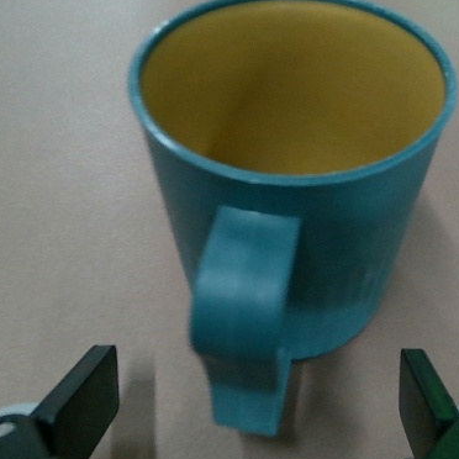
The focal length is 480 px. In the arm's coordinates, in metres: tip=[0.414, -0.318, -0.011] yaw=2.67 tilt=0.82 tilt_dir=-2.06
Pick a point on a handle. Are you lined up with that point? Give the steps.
Handle: pixel (242, 281)
Going straight down, the gripper lands at: (261, 356)
Offset right in the image: about 0.000 m
Offset up in the image: about -0.017 m, ignoring height (the point only appears above the landing spot because of the viewpoint)
Image right, in the arm's axes = (cos(yaw), sin(yaw)) = (cos(2.67), sin(2.67)) = (-0.891, 0.454)
Image up, in the arm's axes = (-sin(yaw), cos(yaw)) = (-0.454, -0.891)
Move = offset right * image right + offset up * image up = 0.000 * (-0.891, 0.454) + (-0.017) * (-0.454, -0.891) = (0.008, 0.015) m
New position = tip + move = (0.414, -0.318) + (0.008, 0.015) = (0.422, -0.303) m
Distance to move = sqrt(0.008^2 + 0.015^2) = 0.017 m
Lined up (within 0.02 m)? 0.017 < 0.02, so yes
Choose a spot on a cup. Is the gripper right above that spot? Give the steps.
Cup: pixel (294, 107)
Going straight down, the gripper lands at: (261, 356)
Offset right in the image: about 0.012 m
Offset up in the image: about 0.068 m
Image right, in the arm's axes = (cos(yaw), sin(yaw)) = (cos(2.67), sin(2.67)) = (-0.891, 0.454)
Image up, in the arm's axes = (-sin(yaw), cos(yaw)) = (-0.454, -0.891)
Move = offset right * image right + offset up * image up = 0.012 * (-0.891, 0.454) + 0.068 * (-0.454, -0.891) = (-0.042, -0.055) m
New position = tip + move = (0.414, -0.318) + (-0.042, -0.055) = (0.372, -0.373) m
Distance to move = sqrt((-0.042)^2 + (-0.055)^2) = 0.069 m
Lined up (within 0.02 m)? 0.069 >= 0.02, so no
